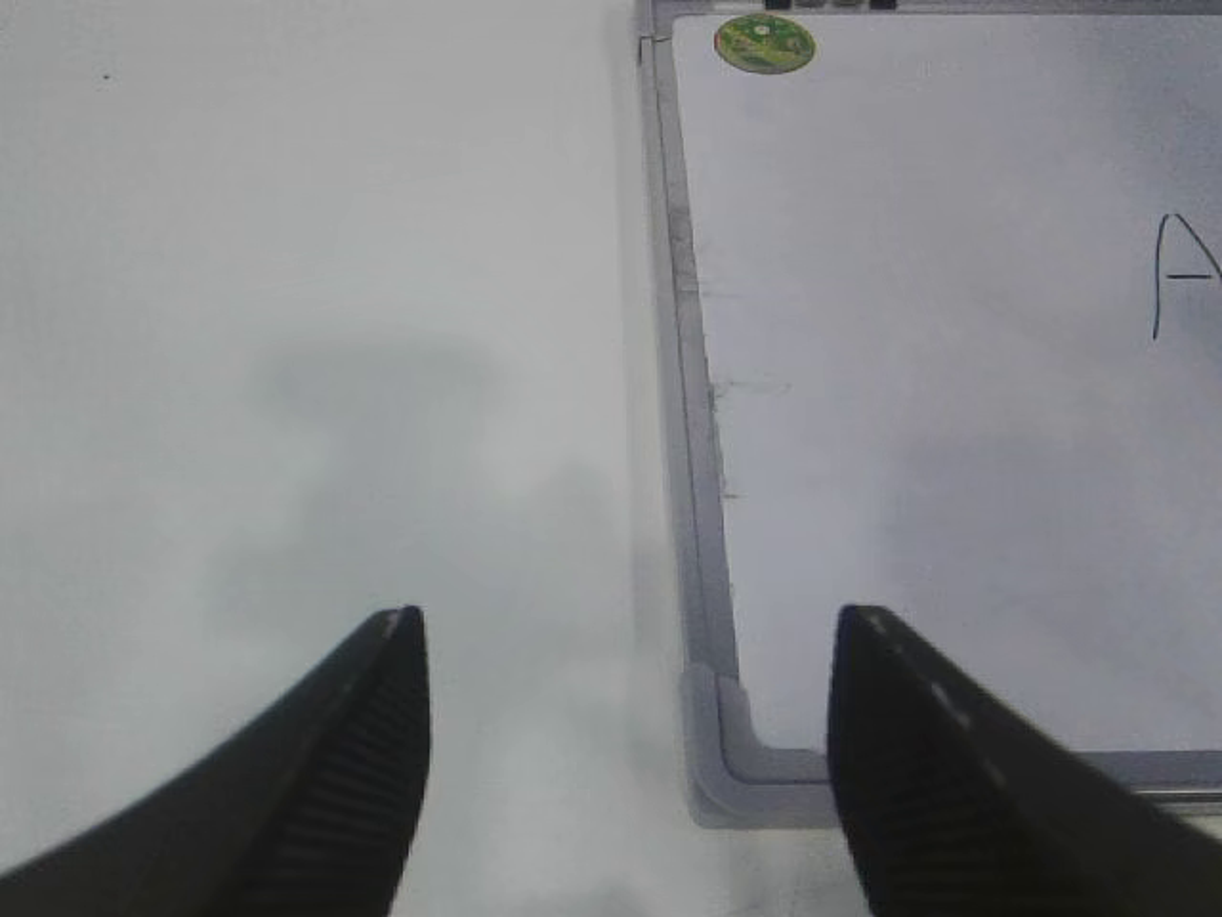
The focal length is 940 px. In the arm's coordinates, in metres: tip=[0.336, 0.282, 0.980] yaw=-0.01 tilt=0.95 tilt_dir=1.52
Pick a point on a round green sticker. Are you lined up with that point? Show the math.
Round green sticker: at (760, 42)
Where the gripper would land, going straight down: (581, 875)
Gap right in the picture ≈ 0.078 m
Gap up in the picture ≈ 0.384 m
Picture right, in the arm's axes = (cos(yaw), sin(yaw)) = (cos(-0.01), sin(-0.01)) = (1.000, -0.010)
Picture up, in the arm's axes = (-sin(yaw), cos(yaw)) = (0.010, 1.000)
Move = gap right × picture right + gap up × picture up = 0.078 × (1.000, -0.010) + 0.384 × (0.010, 1.000) = (0.082, 0.383) m
New position = tip + move = (0.336, 0.282) + (0.082, 0.383) = (0.418, 0.665) m
Distance to move = √(0.082² + 0.383²) = 0.392 m
Lined up (within 0.02 m)? 0.392 ≥ 0.02, so no
